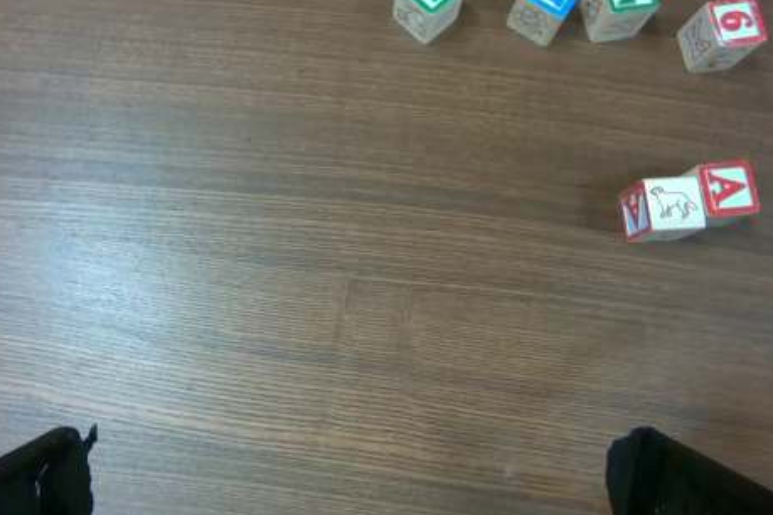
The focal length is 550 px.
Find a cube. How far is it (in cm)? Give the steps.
Location: (730, 191)
Edge pixels: (715, 163), (736, 220)
Size in the image = √((736 − 715)² + (220 − 163)²) = 61 px
Physical size ≈ 3.3 cm
Depth = focal length × physical size / size in the image = 550 × 3.3 / 61 = 29.8 cm
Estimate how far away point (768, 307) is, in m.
0.312
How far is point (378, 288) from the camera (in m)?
0.315
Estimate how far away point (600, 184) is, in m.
0.328
